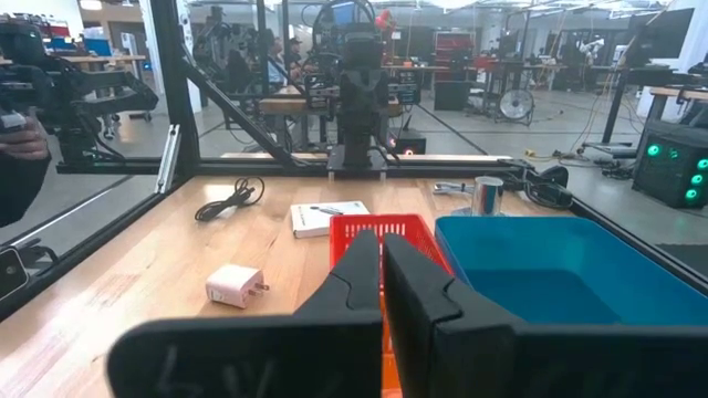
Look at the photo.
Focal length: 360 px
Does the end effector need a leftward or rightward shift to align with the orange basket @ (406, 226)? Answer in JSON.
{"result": "right"}

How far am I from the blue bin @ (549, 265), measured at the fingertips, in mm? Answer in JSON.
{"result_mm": 406}

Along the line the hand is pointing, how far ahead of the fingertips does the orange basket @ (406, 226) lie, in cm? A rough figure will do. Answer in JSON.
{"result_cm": 32}

